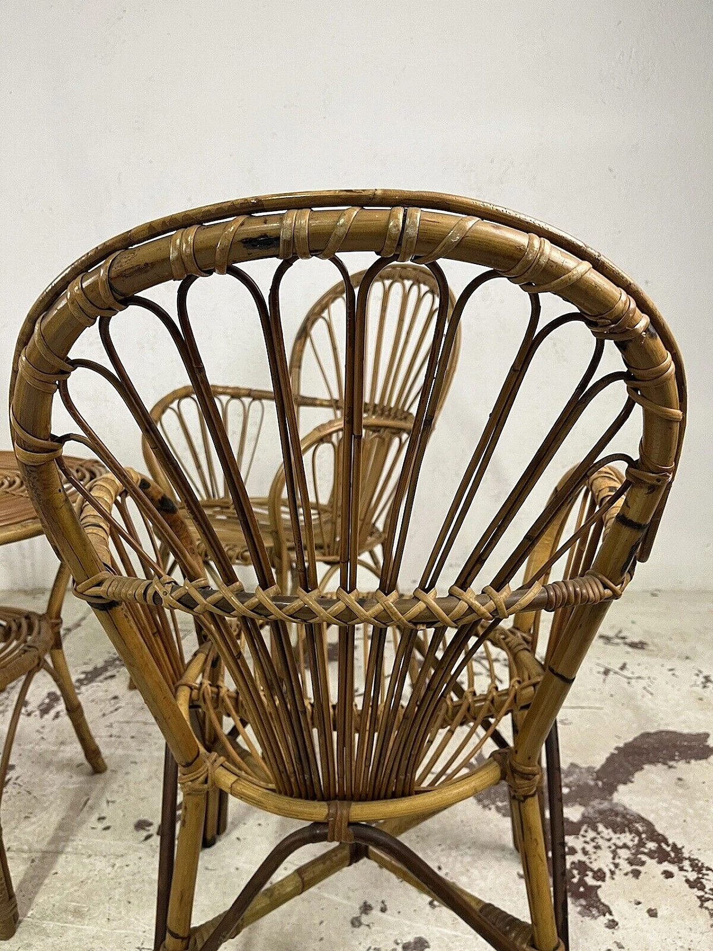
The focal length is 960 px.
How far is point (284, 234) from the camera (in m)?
0.679
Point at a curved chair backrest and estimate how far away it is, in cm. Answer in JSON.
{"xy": [422, 613], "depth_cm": 81.0}
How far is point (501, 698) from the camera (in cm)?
108.2
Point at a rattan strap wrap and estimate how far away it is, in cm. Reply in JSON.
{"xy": [341, 600], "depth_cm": 80.5}
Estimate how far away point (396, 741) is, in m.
0.940
